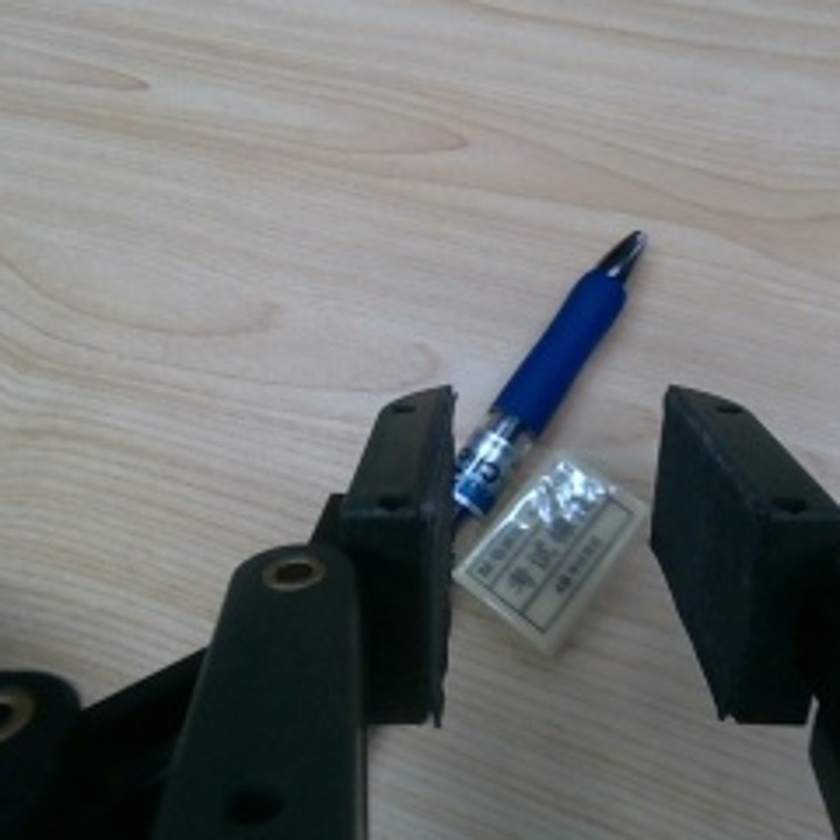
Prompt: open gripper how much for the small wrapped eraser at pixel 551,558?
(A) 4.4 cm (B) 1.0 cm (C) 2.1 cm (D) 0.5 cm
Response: (C)

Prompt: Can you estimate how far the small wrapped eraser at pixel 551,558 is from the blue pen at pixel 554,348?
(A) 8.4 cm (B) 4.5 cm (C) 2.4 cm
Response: (B)

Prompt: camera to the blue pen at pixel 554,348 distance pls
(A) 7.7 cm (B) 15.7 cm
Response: (B)

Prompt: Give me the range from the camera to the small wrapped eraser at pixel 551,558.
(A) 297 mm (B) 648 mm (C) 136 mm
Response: (C)

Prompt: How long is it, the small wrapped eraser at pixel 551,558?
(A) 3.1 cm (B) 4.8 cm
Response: (A)

